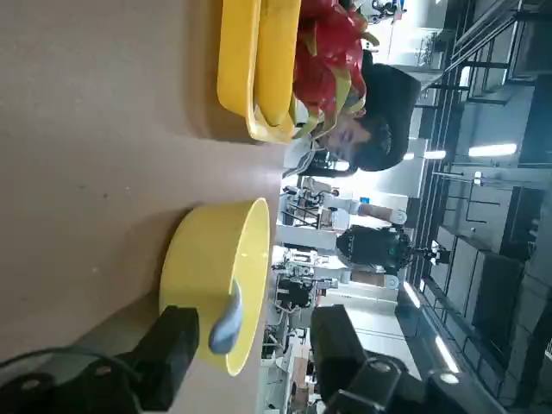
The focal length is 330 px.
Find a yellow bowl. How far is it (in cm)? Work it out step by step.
Location: (219, 243)
Endpoints: (202, 358), (224, 203)
Size in pixels = √((224 - 202)² + (358 - 203)²) = 157 px
Actual size ≈ 9.4 cm
Distance from the camera = focal length × actual size / size in pixels = 330 × 9.4 / 157 = 19.8 cm
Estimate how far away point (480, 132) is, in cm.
569.7
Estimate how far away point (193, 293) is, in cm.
18.2
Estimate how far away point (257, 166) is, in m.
0.413
